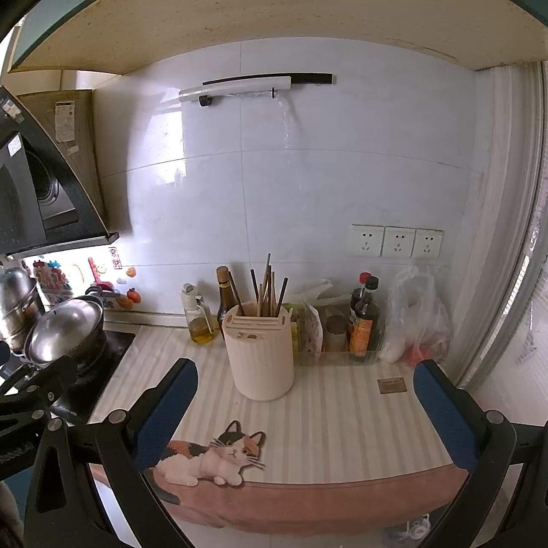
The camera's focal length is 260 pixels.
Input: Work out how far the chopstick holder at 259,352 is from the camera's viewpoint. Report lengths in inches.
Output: 19.8 inches
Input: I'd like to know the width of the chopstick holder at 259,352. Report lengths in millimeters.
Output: 143 millimeters
